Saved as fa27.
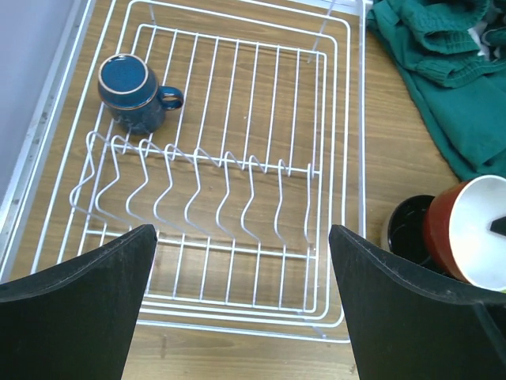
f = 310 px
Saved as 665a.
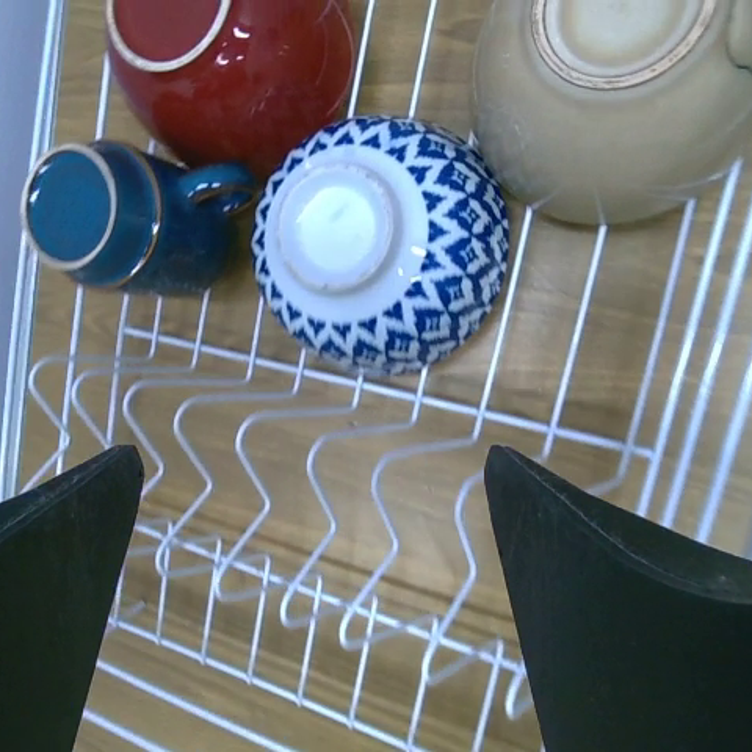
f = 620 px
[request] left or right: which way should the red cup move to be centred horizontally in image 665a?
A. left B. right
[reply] B. right
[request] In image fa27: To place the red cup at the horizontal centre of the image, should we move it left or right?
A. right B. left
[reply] B. left
